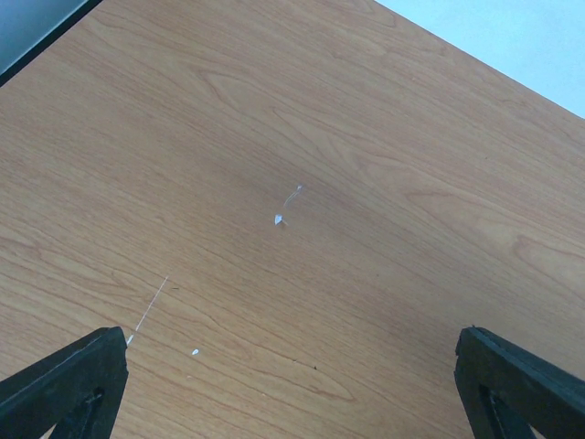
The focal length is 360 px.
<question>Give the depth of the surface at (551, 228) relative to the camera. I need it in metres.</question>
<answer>0.332</answer>
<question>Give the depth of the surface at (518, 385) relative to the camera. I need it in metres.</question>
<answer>0.070</answer>
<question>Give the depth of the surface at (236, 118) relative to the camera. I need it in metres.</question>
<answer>0.298</answer>
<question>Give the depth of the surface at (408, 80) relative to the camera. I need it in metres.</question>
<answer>0.364</answer>
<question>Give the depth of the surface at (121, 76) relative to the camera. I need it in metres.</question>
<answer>0.289</answer>
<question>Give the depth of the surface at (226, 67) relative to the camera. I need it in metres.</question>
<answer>0.316</answer>
